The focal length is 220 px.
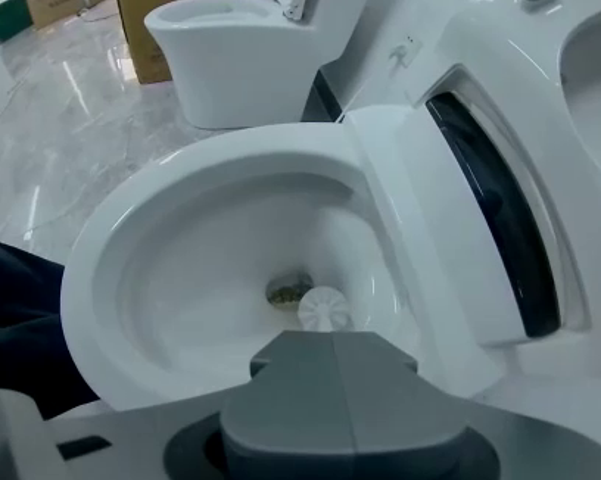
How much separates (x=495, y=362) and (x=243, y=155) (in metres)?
0.38

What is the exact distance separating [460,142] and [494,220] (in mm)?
93

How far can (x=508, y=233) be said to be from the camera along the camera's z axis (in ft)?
0.52

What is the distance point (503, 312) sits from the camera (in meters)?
0.15

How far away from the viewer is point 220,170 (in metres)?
0.26

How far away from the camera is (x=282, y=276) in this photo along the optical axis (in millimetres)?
449

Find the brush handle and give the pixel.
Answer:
(324, 321)

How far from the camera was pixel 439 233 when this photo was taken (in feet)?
0.70

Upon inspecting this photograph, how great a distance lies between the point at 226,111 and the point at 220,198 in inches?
22.95

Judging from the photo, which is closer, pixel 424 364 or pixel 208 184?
pixel 424 364

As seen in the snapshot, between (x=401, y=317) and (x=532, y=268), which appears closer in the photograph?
(x=532, y=268)

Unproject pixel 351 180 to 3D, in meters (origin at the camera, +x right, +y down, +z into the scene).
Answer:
(0.071, -0.087, 0.313)

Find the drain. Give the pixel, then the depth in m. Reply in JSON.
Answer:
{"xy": [289, 287], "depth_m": 0.469}

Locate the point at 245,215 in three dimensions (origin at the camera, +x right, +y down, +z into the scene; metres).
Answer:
(-0.089, -0.040, 0.362)

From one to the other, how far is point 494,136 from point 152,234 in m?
0.41

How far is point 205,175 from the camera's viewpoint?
0.853 ft

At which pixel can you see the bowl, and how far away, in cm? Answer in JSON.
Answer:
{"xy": [136, 276], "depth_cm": 25.6}

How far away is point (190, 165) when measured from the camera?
0.825 feet

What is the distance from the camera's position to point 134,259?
0.25 meters

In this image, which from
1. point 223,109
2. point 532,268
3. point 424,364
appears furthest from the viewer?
point 223,109
